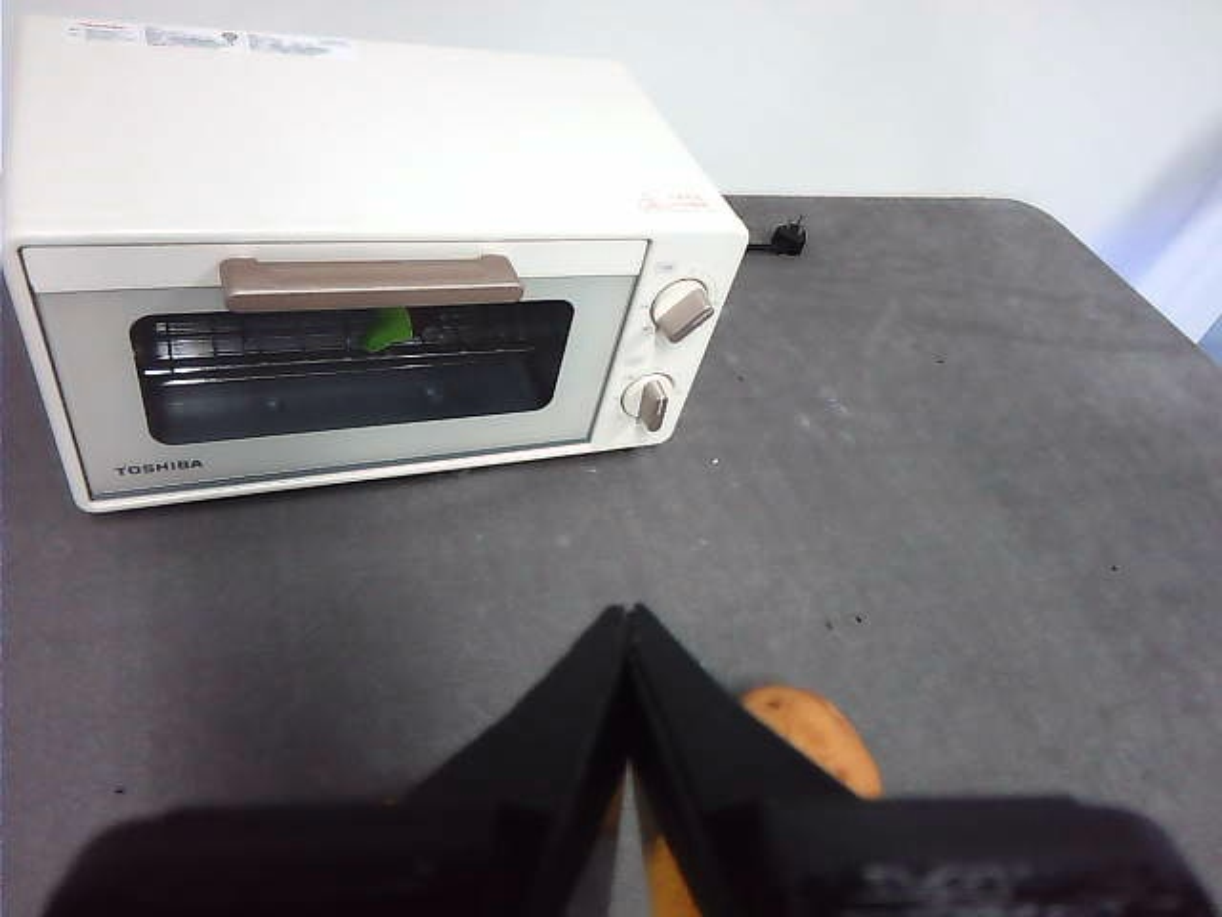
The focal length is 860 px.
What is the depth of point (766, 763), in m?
0.084
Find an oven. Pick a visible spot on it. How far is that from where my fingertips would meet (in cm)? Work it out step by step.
Where the fingertips would meet: pixel (633, 667), depth ~ 12.3 cm
Oven: pixel (365, 268), depth ~ 40.9 cm
Ahead = object depth - fingertip depth = 40.9 - 12.3 = 28.6 cm
Right of the fingertips ~ -12.3 cm
Down from the fingertips ~ -12.0 cm
Total distance = sqrt(ahead**2 + right**2 + down**2) = sqrt(28.6**2 + (-12.3)**2 + (-12.0)**2) = 33.4 cm
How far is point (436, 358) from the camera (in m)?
0.530
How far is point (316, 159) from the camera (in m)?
0.431
